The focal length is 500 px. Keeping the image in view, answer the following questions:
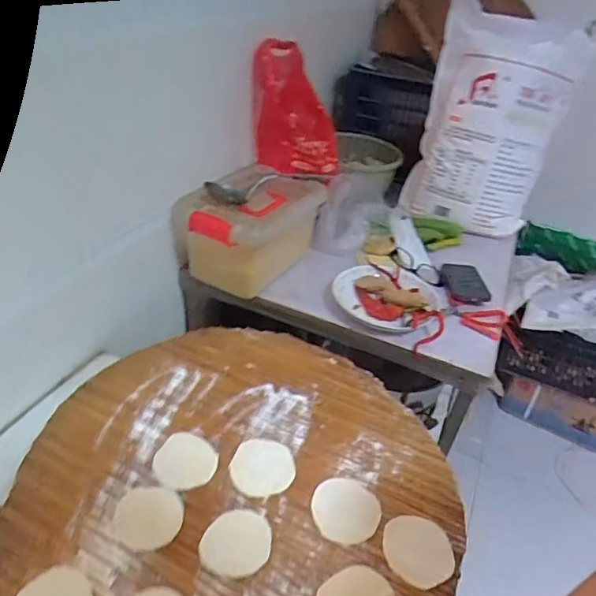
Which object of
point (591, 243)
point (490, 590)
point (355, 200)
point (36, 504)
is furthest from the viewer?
point (591, 243)

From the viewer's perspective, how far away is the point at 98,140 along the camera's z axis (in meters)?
1.223

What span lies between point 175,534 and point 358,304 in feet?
1.829

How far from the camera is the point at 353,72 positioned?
1.499 metres

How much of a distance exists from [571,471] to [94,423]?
160.5cm

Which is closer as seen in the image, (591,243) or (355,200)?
(355,200)

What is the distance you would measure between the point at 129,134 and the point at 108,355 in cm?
60.0

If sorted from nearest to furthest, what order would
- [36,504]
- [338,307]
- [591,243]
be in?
[36,504], [338,307], [591,243]

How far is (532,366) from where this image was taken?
1644 millimetres

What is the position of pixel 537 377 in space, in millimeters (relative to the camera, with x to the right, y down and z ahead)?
(804, 266, 1663)

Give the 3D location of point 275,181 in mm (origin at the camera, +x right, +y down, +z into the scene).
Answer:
(-46, -238, 1011)

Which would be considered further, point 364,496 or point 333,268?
point 333,268

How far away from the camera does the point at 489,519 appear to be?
4.843 feet

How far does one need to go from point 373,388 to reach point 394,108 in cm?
105.8

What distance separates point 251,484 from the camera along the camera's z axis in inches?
20.76

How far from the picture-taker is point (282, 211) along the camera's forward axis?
978 mm

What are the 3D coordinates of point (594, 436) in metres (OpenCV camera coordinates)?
(0.996, 0.466, 1.666)

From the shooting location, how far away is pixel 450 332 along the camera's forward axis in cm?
92.3

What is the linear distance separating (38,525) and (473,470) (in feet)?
4.530

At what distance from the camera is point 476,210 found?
1197 mm

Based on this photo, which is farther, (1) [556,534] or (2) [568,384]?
(2) [568,384]

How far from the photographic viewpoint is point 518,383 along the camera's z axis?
5.609 ft

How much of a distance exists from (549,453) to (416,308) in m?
1.105
